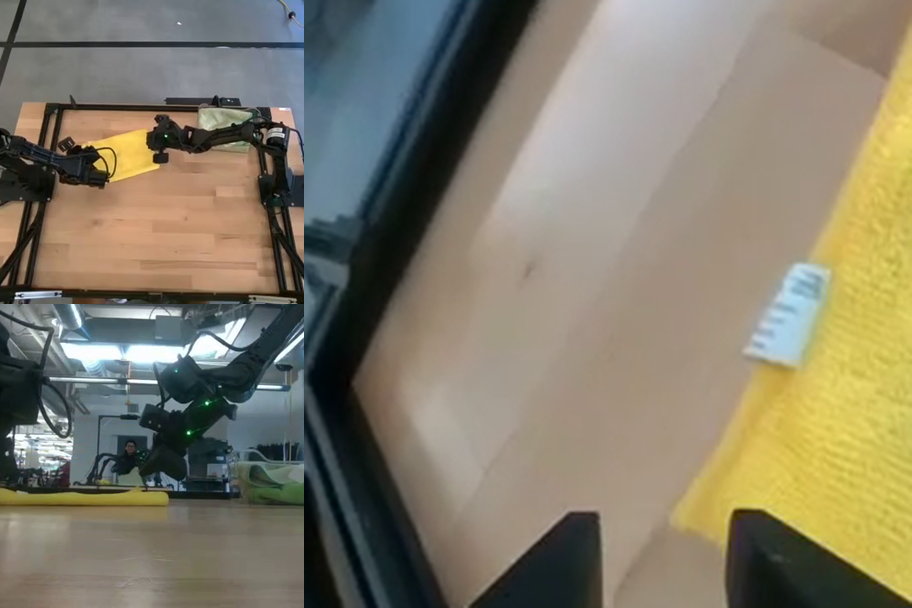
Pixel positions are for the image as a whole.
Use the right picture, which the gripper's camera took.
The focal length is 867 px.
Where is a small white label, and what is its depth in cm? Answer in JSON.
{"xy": [788, 315], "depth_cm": 17.0}
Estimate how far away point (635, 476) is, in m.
0.211
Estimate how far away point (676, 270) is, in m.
0.211
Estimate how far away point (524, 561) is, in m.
0.091
